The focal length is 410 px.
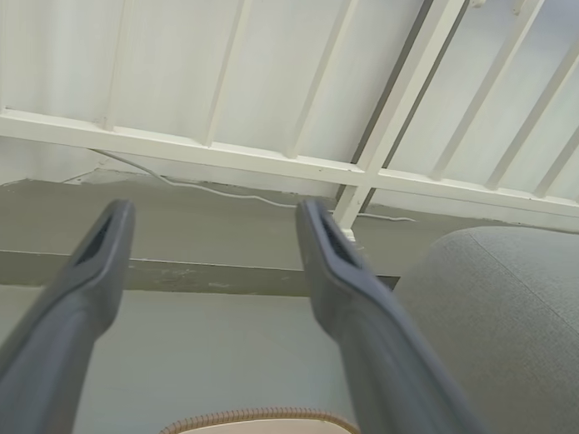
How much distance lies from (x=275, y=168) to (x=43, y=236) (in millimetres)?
462

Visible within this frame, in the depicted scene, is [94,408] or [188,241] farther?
[188,241]

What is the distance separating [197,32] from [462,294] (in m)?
0.712

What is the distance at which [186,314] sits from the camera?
71.6 cm

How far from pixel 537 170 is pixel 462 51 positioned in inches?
15.66

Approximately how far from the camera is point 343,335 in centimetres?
8.4

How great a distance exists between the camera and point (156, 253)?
2.351ft

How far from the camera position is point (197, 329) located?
2.301ft

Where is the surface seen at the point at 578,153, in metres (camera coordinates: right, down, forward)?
(0.754, -0.170, 1.209)

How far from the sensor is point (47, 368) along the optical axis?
6.1 cm

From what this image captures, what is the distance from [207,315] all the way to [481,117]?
2.594ft

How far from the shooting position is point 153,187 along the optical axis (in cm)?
90.2

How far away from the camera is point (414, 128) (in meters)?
1.149

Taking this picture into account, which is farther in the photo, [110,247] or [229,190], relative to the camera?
[229,190]

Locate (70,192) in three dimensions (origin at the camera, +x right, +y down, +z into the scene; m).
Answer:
(-0.452, -0.048, 0.772)

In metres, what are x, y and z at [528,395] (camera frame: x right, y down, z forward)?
(0.275, 0.208, 0.540)

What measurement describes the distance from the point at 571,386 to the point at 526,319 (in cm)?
8.6

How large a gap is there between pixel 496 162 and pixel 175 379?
96.0 centimetres

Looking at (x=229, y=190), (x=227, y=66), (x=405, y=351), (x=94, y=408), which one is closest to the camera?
(x=405, y=351)

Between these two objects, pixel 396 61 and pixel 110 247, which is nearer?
pixel 110 247

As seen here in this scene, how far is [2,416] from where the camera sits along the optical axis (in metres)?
0.052

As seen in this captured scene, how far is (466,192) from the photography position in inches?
42.54

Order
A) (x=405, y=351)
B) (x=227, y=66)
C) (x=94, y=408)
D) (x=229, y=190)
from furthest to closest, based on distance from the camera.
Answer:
(x=229, y=190) > (x=227, y=66) > (x=94, y=408) > (x=405, y=351)
